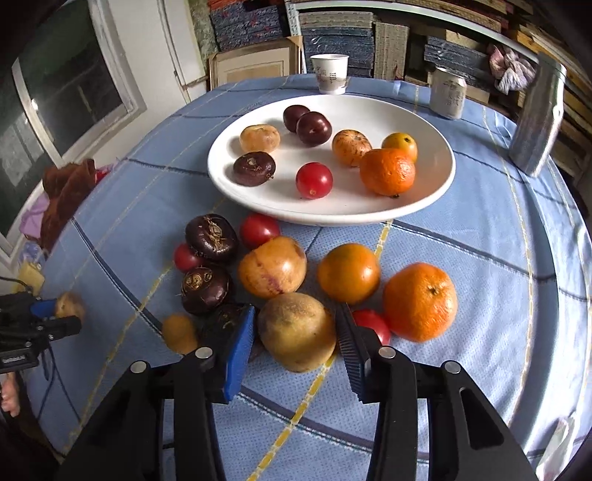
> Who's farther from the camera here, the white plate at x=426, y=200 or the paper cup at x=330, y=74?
the paper cup
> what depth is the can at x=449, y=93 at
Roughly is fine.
259 mm
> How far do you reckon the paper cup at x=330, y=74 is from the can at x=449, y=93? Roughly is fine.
219 mm
